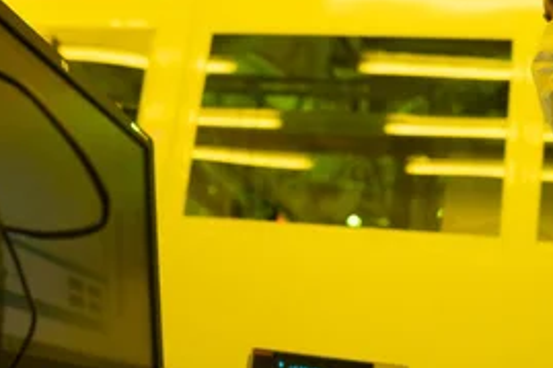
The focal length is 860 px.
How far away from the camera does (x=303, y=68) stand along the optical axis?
108 inches

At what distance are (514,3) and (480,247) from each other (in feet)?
2.54

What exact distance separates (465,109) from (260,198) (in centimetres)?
67

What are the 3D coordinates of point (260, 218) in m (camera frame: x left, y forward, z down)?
(0.05, 2.59, 0.11)

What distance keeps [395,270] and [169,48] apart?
1.04 metres

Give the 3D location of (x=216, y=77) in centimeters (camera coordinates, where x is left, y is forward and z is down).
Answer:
(18, 278, -34)

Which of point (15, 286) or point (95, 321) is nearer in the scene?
point (15, 286)

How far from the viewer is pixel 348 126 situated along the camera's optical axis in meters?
2.63

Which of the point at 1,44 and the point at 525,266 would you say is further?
the point at 525,266

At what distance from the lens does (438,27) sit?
261 centimetres

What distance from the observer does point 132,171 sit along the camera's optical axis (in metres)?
1.38

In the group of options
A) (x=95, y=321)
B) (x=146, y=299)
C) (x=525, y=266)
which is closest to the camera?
(x=95, y=321)

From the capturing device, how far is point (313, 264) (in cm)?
248

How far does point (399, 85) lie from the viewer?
2.61 meters

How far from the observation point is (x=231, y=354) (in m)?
2.46

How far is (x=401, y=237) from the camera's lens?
2.43 m

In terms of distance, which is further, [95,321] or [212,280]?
[212,280]

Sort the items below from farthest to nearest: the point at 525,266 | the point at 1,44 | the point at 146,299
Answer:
the point at 525,266, the point at 146,299, the point at 1,44

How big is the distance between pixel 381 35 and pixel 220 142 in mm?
594

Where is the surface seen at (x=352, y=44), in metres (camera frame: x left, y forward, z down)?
(-0.24, 2.70, -0.43)

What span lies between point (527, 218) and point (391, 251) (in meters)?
0.39

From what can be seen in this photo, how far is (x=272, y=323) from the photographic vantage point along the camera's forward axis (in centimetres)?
247

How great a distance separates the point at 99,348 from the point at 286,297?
132 cm
